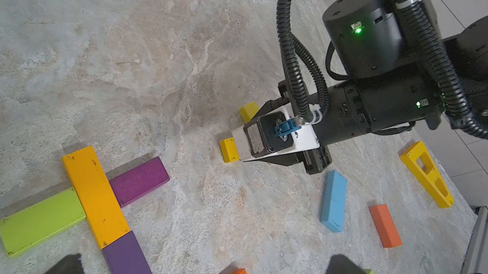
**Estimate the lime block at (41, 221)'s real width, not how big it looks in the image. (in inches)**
Approximately 1.2 inches.

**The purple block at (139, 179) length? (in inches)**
Approximately 2.2 inches.

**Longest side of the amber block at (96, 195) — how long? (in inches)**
Approximately 3.4 inches.

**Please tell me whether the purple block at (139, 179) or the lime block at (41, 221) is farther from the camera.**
The purple block.

